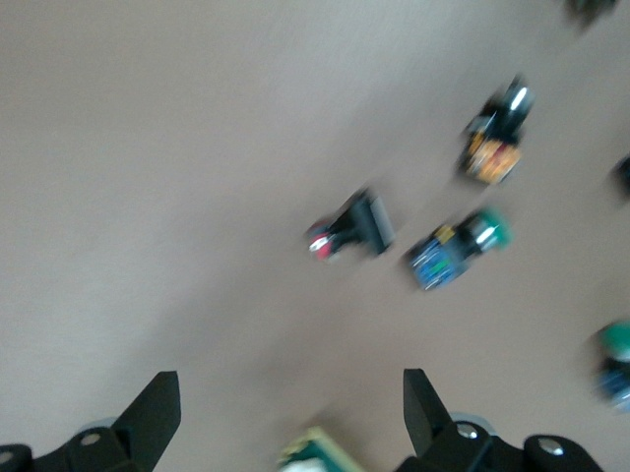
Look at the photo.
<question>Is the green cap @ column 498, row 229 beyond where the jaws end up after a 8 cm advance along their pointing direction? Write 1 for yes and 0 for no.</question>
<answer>1</answer>
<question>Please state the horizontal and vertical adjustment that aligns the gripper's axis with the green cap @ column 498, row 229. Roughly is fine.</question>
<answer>It's 16 cm to the right and 5 cm up.</answer>
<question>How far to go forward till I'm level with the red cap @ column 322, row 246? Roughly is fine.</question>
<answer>I'd say 16 cm.</answer>
